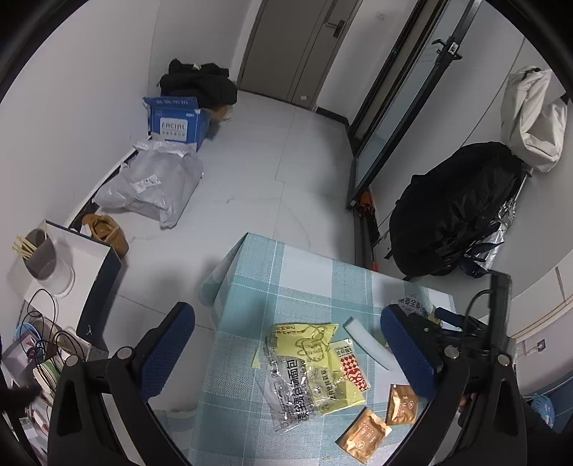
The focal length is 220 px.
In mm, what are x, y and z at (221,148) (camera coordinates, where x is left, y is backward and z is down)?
(362, -1123, -540)

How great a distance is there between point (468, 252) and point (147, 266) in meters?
0.94

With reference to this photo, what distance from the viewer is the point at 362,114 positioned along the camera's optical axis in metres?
1.69

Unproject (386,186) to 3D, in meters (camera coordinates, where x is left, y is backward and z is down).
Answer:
(-0.507, -0.999, -0.289)

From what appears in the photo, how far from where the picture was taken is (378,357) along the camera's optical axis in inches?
9.79

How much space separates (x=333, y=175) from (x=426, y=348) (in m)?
1.33

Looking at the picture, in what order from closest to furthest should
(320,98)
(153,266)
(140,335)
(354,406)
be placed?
(354,406) → (140,335) → (153,266) → (320,98)

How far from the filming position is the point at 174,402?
44.1 centimetres

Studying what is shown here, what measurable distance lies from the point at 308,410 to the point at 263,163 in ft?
3.80

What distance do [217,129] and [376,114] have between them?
121.4 cm

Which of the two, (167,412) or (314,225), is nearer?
(167,412)

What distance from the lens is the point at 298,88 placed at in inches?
72.11

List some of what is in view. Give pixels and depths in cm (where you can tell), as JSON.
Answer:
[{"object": "grey mailer bag", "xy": [154, 182], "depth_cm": 67.1}, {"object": "cable", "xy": [471, 303]}, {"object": "blue box", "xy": [177, 120], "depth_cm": 85.3}, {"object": "red-white sachet", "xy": [353, 365], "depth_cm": 23.0}, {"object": "blue checked cloth", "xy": [250, 286], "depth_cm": 26.3}, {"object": "black backpack", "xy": [455, 208], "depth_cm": 39.5}]

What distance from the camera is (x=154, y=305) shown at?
0.57m

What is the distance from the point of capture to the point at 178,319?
8.8 cm

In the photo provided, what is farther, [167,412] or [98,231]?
[98,231]

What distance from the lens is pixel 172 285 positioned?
0.63 meters

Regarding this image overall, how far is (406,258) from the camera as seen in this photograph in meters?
0.56
